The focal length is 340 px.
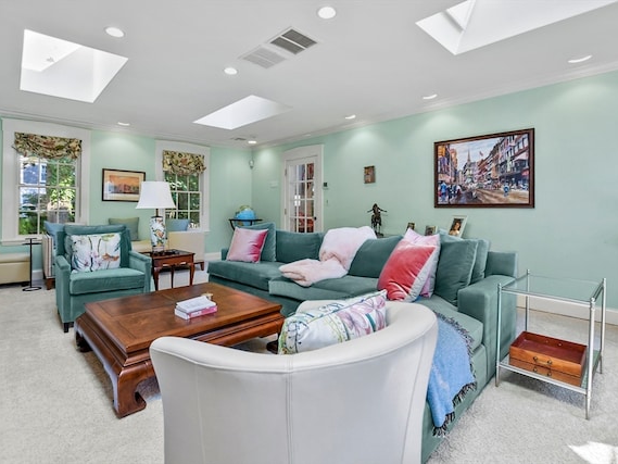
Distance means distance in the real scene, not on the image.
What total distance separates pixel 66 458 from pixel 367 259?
2.34 metres

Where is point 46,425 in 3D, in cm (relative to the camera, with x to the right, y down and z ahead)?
(-129, 95, 167)

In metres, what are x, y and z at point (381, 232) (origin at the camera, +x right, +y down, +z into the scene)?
(1.08, 0.00, 5.03)

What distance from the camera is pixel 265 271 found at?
3.34 m

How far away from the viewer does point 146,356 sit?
1.76 meters

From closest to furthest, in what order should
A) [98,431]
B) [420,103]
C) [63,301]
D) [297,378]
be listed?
[297,378], [98,431], [63,301], [420,103]

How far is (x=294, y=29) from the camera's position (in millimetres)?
2612

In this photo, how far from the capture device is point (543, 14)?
2.56m

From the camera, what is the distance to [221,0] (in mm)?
2260

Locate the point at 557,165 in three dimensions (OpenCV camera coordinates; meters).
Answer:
(2.56, -0.68, 3.47)

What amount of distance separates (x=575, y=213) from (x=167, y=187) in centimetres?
438

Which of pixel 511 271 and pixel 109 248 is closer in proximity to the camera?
pixel 511 271

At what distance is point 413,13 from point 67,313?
363 centimetres

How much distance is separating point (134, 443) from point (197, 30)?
2763mm

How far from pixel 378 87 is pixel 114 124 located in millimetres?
4287

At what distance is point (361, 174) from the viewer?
5.29 m

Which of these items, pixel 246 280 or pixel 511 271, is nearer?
pixel 511 271

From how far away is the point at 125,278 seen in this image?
3.19 meters

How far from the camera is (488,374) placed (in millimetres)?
2001

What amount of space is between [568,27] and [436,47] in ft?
3.12

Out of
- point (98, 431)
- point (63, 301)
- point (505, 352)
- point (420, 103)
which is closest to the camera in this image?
point (98, 431)

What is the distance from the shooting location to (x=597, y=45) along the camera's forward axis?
2840 mm
